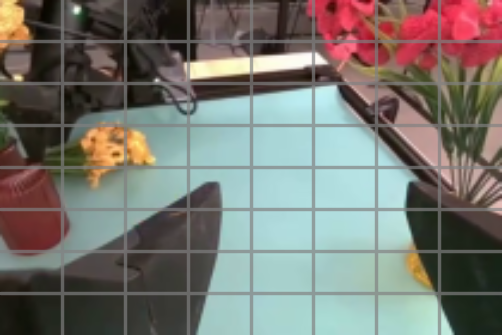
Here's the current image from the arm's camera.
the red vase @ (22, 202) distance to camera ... 13.3 inches
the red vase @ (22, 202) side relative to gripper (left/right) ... left
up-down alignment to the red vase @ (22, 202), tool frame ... down 4.8 inches
